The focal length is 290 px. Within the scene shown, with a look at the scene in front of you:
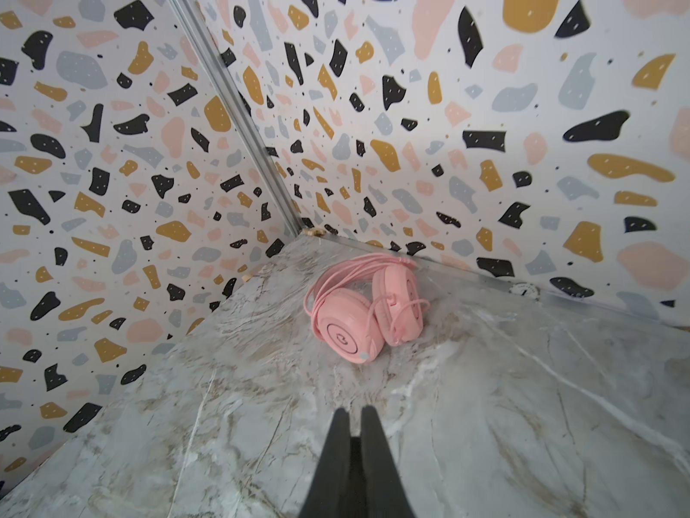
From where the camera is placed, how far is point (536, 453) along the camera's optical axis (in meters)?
0.28

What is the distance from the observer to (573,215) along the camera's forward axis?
13.11 inches

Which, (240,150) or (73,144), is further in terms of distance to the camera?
(240,150)

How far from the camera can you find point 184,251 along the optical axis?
65.9 centimetres

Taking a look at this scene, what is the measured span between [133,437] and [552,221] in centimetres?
67.7

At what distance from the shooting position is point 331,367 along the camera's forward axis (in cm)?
43.1

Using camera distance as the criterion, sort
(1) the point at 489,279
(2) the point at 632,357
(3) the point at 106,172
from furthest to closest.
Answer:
(3) the point at 106,172, (1) the point at 489,279, (2) the point at 632,357

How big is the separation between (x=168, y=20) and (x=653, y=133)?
0.75 m

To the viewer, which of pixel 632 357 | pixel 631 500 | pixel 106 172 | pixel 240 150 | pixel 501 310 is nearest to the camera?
pixel 631 500

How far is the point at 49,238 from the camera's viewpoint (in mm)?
519

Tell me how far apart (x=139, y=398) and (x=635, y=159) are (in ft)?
2.51

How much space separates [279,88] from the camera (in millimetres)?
542

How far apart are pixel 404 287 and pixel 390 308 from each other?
3.1cm

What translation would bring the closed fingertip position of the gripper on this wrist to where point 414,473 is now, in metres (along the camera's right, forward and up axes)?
(0.070, 0.205, -0.158)

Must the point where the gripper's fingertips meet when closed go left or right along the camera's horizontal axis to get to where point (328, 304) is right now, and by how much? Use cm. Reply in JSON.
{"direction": "left", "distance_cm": 2.3}

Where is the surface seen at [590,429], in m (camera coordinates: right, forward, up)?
(0.237, 0.272, -0.154)

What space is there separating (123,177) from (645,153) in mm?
765

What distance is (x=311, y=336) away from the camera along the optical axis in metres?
0.49

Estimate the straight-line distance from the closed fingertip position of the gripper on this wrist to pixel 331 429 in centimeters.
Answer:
1.6

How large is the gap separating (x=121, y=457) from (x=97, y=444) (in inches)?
2.97

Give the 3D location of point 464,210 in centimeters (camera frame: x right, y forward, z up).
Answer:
(18.2, 43.2, 6.9)

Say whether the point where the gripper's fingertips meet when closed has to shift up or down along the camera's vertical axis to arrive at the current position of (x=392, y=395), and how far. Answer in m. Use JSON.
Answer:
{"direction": "down", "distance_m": 0.112}

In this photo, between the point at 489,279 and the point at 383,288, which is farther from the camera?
the point at 489,279

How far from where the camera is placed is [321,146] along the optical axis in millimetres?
564

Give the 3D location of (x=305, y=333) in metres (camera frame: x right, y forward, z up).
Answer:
(-0.066, 0.500, -0.120)

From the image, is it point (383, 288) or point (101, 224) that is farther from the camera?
point (101, 224)

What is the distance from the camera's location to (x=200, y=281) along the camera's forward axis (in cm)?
69.3
